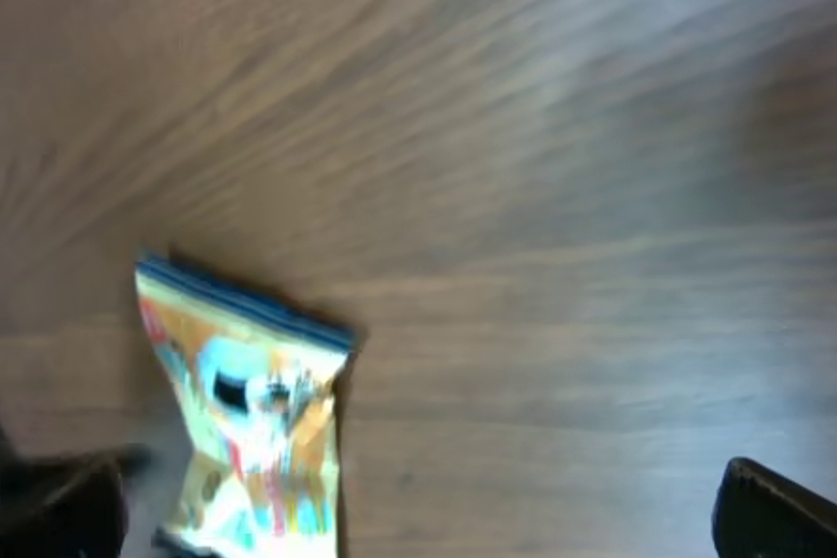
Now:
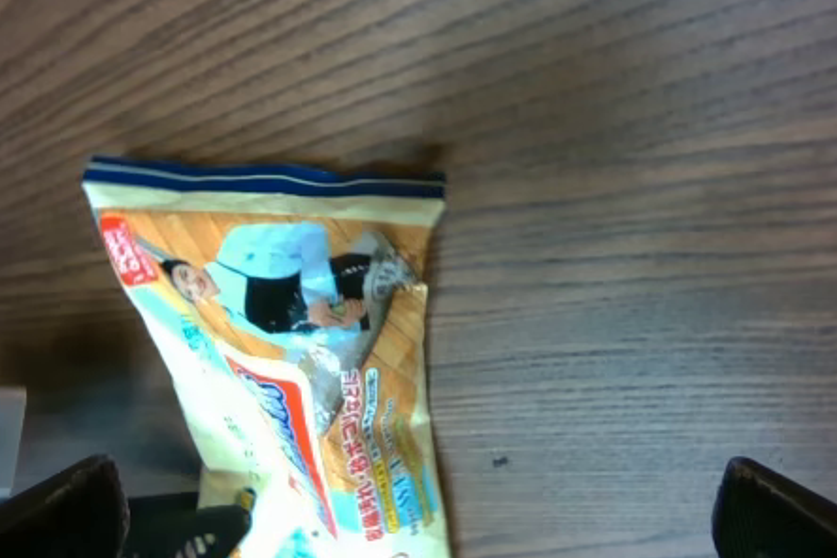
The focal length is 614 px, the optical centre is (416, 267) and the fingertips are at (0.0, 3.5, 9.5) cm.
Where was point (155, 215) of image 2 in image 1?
[171, 311]
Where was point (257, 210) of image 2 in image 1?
[230, 328]
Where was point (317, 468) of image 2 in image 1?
[249, 488]
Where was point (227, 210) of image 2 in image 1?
[213, 322]
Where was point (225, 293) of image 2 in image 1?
[203, 374]
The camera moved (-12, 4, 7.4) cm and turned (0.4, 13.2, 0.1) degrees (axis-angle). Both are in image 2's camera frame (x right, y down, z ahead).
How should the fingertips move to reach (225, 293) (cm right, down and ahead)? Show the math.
In image 1: (203, 374)
Lens distortion: small
Corrected for the turn = (203, 374) rotated by (-0.4, -13.2, -0.1) degrees = (27, 392)
Disparity in x = 27 - 225 = -198 px
Pixels from centre = 27 - 416 = -389 px
Depth = (focal length * move right - pixels from centre * move ahead) / disparity = (614 * (-12) - (-389) * 7.4) / (-198) = (-7368 - (-2878.6)) / (-198) = -4489.4 / (-198) = 22.7 cm
Right of the camera = (x - centre x) * depth / focal length = (225 - 416) * 22.7 / 614 = -7.1 cm
Down from the camera = (y - centre y) * depth / focal length = (293 - 267) * 22.7 / 614 = 1.0 cm
Offset = (right, down, depth) - fingertips = (-7.1, 1.0, 22.7) - (0.0, 3.5, 9.5) = (-7.1, -2.5, 13.2) cm
If I closed now, would that point be between the fingertips? no
